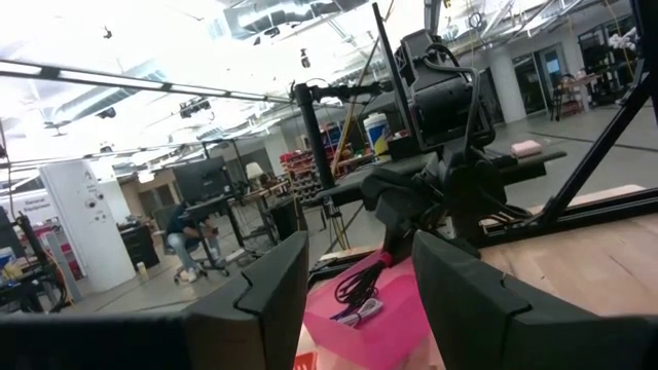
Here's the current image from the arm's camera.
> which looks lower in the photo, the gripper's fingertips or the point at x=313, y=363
The point at x=313, y=363
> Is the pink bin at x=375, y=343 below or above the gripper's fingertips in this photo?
Below
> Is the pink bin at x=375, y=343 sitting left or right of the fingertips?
Right
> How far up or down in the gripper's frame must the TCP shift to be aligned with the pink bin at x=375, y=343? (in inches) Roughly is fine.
Down 11 in
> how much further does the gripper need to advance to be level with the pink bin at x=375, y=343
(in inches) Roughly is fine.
9 in
